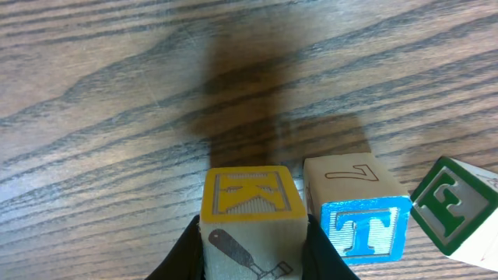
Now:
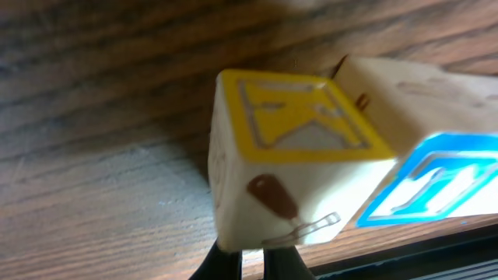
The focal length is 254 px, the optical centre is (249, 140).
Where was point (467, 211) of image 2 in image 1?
[469, 260]
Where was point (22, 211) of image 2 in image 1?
[167, 238]
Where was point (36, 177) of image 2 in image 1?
[184, 216]
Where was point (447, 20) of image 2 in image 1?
[429, 133]
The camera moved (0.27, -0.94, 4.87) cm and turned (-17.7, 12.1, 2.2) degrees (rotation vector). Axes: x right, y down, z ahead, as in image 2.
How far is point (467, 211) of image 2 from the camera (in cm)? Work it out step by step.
Same point in image 1: (469, 260)
Lens distortion: small
Without the rotation = (469, 260) rotated by (17.7, -12.1, -2.2) degrees = (379, 159)
Parallax in x = 379 − 467 = -88 px
Pixels from centre = 379 − 249 = 130 px
Depth = (focal length × move right − pixels from centre × move ahead) ÷ parallax = (254 × 0.27 − 130 × 4.87) ÷ (-88) = (68.58 − 633.1) ÷ (-88) = -564.52 ÷ (-88) = 6.4 cm
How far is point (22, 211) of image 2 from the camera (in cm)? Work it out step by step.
Same point in image 1: (167, 238)
Lens distortion: small
Without the rotation = (167, 238) rotated by (17.7, -12.1, -2.2) degrees = (113, 164)
Parallax in x = 113 − 22 = 91 px
Pixels from centre = 113 − 249 = -136 px
Depth = (focal length × move right − pixels from centre × move ahead) ÷ parallax = (254 × 0.27 − (-136) × 4.87) ÷ 91 = (68.58 − (-662.32)) ÷ 91 = 730.9 ÷ 91 = 8.0 cm
